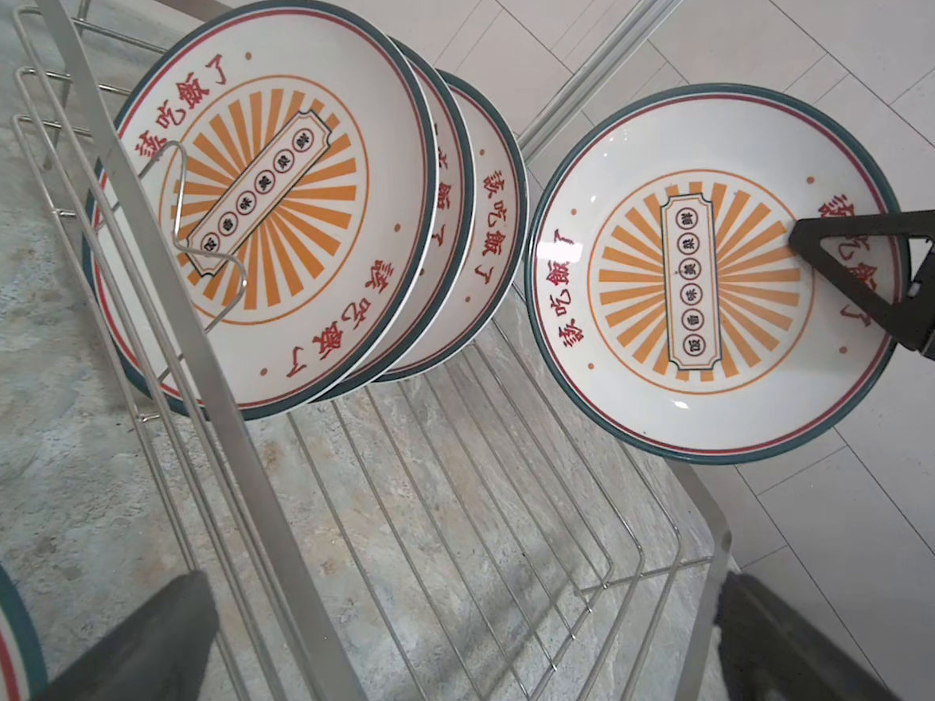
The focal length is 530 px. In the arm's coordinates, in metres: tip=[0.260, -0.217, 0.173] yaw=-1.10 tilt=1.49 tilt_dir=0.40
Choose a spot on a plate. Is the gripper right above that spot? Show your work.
Plate: at (714, 356)
Going straight down, the gripper lands: below the picture
Error right in the picture ≈ 0.185 m
Error up in the picture ≈ 0.192 m
Picture right, in the arm's axes = (cos(yaw), sin(yaw)) = (cos(-1.10), sin(-1.10)) = (0.454, -0.891)
Picture up, in the arm's axes = (-sin(yaw), cos(yaw)) = (0.891, 0.454)
Move = error right · picture right + error up · picture up = 0.185 · (0.454, -0.891) + 0.192 · (0.891, 0.454) = (0.255, -0.078) m
Goal = tip + move = (0.260, -0.217) + (0.255, -0.078) = (0.515, -0.295) m
Length of the move = √(0.255² + (-0.078)²) = 0.267 m
Lined up (within 0.02 m)? 0.267 ≥ 0.02, so no
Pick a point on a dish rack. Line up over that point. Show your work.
Dish rack: at (453, 561)
Going straight down, the gripper lands: below the picture
Error right in the picture ≈ 0.131 m
Error up in the picture ≈ 0.136 m
Picture right, in the arm's axes = (cos(yaw), sin(yaw)) = (cos(-1.10), sin(-1.10)) = (0.454, -0.891)
Picture up, in the arm's axes = (-sin(yaw), cos(yaw)) = (0.891, 0.454)
Move = error right · picture right + error up · picture up = 0.131 · (0.454, -0.891) + 0.136 · (0.891, 0.454) = (0.181, -0.055) m
Goal = tip + move = (0.260, -0.217) + (0.181, -0.055) = (0.441, -0.272) m
Length of the move = √(0.181² + (-0.055)²) = 0.189 m
Lined up already (within 0.02 m)? 0.189 ≥ 0.02, so no
